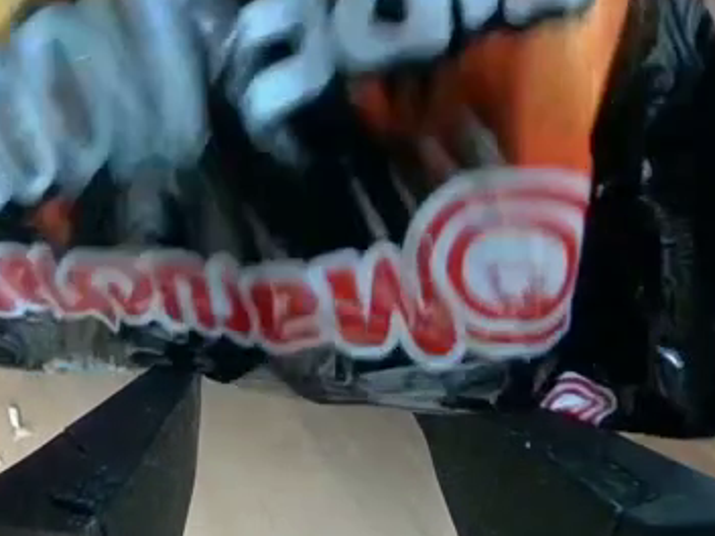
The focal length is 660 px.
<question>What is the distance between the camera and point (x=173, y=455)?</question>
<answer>About 8.2 cm</answer>
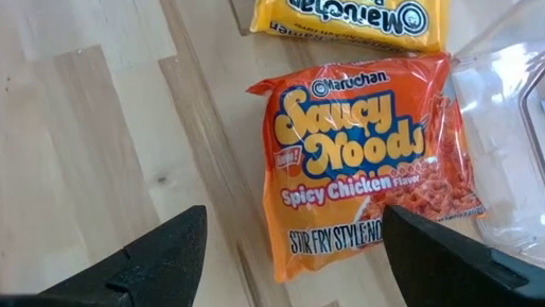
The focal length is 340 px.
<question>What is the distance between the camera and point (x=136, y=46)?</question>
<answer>About 22.1 cm</answer>
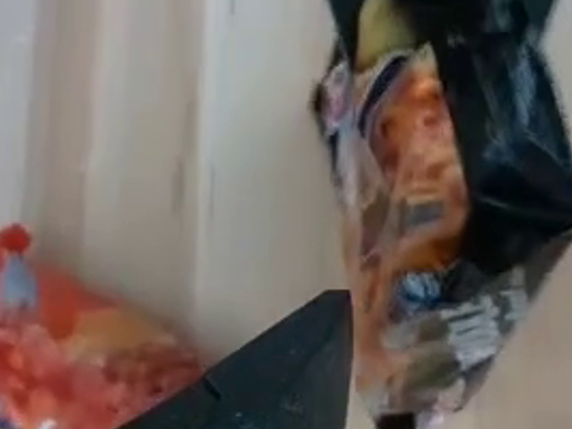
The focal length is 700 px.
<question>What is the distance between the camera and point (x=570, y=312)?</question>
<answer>About 19.3 cm</answer>
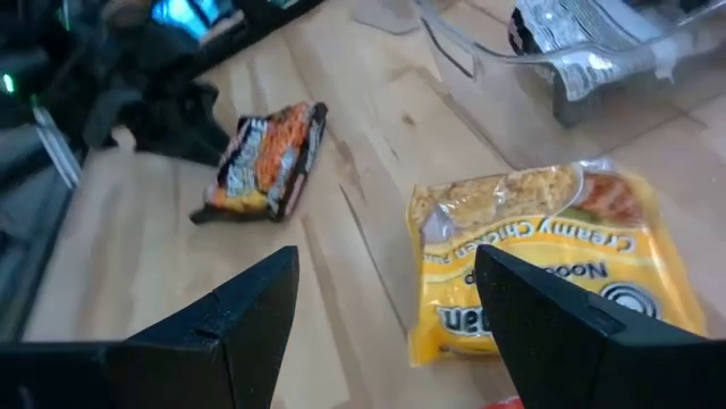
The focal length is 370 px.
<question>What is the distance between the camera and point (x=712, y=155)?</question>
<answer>About 21.8 cm</answer>
